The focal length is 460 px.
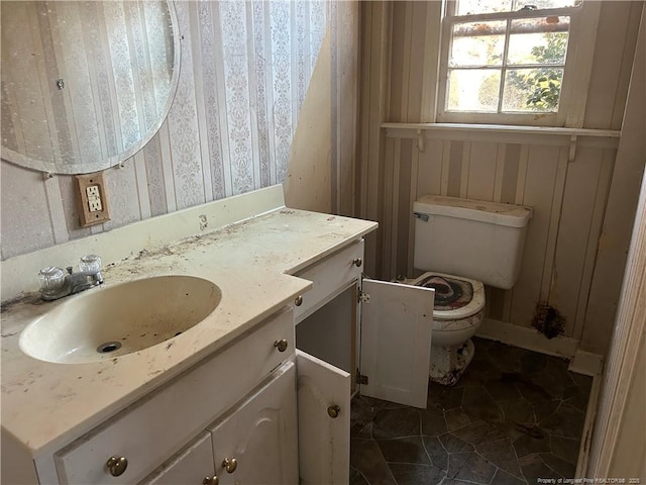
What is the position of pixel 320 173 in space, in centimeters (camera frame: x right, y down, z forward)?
(-1, -32, 217)

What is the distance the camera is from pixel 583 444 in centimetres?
171

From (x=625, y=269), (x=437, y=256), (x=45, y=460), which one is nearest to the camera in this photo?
(x=45, y=460)

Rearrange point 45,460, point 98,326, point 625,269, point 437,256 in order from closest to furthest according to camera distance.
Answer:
point 45,460 → point 98,326 → point 625,269 → point 437,256

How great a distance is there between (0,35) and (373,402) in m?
1.76

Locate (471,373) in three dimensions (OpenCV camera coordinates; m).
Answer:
(0.70, 0.62, 2.19)

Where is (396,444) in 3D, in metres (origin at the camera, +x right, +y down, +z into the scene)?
(0.28, 0.77, 1.77)

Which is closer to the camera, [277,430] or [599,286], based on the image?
[277,430]

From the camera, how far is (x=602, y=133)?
1928 mm

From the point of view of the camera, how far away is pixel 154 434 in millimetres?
872

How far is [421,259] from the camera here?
235 cm

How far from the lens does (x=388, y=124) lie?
2.40m

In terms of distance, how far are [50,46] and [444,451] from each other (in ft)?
5.84

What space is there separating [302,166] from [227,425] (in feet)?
4.09

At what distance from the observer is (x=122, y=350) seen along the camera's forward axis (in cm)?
113

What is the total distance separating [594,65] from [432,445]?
1.68 metres

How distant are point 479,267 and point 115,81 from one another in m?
1.71

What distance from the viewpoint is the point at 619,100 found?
6.30 feet

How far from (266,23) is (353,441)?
5.28ft

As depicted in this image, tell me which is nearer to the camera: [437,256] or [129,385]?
[129,385]

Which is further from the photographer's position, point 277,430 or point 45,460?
point 277,430

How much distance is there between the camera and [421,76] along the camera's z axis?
232cm

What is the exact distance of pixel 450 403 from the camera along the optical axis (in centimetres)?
198
